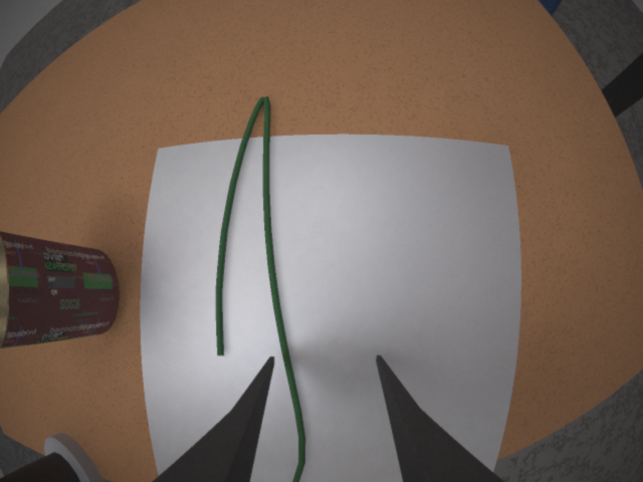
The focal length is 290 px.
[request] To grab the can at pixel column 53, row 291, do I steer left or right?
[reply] Left
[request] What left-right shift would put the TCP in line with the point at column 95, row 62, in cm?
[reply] Left 28.9 centimetres
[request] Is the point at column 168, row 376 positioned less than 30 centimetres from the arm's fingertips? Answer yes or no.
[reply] Yes
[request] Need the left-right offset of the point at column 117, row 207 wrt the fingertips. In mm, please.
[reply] Left 176 millimetres
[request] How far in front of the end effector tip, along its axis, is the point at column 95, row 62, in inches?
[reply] 4.8 inches
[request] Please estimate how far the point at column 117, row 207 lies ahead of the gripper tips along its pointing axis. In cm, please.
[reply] 5.3 centimetres
